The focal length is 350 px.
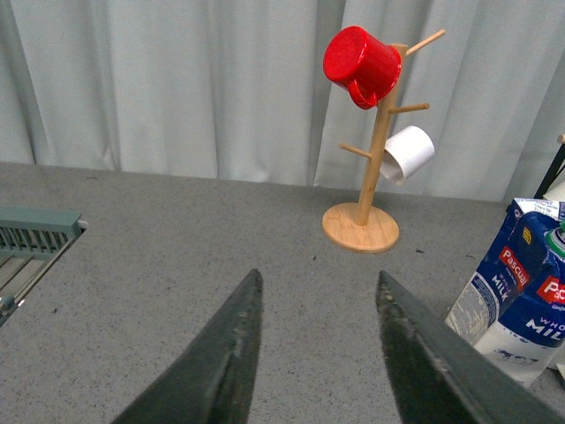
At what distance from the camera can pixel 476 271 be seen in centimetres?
36.6

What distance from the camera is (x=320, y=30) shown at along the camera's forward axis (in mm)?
575

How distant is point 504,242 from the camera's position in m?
0.329

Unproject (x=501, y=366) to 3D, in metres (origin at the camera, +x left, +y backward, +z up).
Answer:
(-0.214, -0.339, -0.144)

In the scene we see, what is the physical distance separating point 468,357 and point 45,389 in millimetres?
415

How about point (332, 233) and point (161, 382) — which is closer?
point (161, 382)

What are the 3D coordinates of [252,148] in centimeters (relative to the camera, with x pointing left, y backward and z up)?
(5.7, -68.7, 13.3)

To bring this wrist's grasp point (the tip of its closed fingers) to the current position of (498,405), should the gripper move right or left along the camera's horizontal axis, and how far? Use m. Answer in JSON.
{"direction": "right", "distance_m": 0.025}

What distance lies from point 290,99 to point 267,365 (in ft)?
1.451

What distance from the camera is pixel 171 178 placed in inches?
27.89

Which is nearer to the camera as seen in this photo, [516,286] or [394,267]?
[516,286]

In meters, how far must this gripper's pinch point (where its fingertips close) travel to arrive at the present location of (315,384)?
0.308

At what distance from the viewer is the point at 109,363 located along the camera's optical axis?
373 mm

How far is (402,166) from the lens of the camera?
51.4 centimetres

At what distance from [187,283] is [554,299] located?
39.8cm

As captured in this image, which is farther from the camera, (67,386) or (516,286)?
(67,386)

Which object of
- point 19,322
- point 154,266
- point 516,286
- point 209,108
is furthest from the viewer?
point 209,108

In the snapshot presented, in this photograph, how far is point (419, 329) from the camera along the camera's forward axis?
0.243 ft

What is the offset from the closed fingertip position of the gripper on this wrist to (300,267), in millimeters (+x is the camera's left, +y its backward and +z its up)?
(-18, -416, -54)

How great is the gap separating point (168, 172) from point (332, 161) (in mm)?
333

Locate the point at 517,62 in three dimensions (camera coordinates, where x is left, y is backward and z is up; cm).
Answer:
(-38.7, -57.2, 25.4)

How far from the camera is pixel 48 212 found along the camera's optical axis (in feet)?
1.919

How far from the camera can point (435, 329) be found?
7.4cm

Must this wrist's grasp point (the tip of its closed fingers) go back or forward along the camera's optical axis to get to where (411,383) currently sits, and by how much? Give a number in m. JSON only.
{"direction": "back", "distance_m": 0.025}

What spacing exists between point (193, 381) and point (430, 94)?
650 millimetres

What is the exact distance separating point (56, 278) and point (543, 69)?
80.9cm

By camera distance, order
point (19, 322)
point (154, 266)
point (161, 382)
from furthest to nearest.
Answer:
1. point (154, 266)
2. point (19, 322)
3. point (161, 382)
